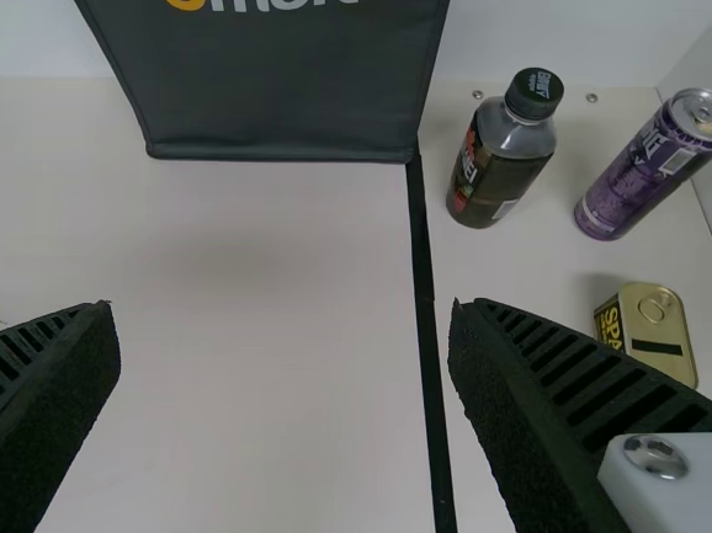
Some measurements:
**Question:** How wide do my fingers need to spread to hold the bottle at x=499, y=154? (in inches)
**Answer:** 2.9 in wide.

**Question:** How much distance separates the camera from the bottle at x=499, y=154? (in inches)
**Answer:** About 15.8 in from the camera.

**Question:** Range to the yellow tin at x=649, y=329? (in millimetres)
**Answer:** The camera is 415 mm from the yellow tin at x=649, y=329.

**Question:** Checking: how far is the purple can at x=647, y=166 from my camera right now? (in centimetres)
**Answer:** The purple can at x=647, y=166 sits about 40.9 cm away.

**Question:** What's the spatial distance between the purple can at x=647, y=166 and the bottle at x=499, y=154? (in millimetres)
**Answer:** About 131 mm.

